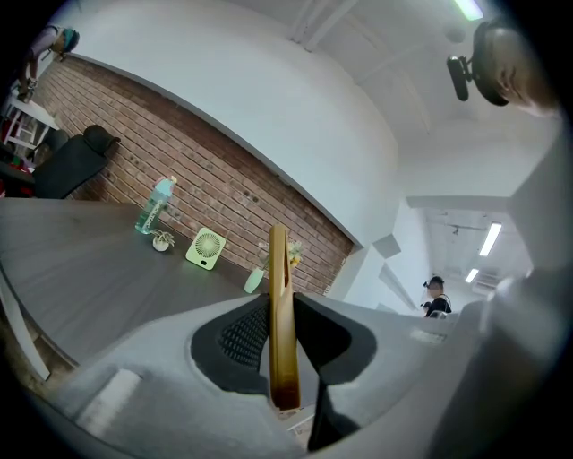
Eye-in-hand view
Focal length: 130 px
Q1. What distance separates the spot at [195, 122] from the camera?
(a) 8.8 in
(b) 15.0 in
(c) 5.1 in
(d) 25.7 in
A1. (d) 25.7 in

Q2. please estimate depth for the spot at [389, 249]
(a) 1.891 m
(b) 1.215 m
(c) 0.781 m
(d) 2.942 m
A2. (b) 1.215 m

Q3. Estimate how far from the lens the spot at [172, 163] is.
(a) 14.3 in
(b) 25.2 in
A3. (b) 25.2 in

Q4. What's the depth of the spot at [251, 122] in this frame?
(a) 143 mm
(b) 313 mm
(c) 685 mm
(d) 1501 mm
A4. (c) 685 mm

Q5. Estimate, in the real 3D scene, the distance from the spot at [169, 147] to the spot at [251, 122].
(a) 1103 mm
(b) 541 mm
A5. (b) 541 mm

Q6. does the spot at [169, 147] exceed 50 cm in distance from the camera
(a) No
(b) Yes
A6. (b) Yes

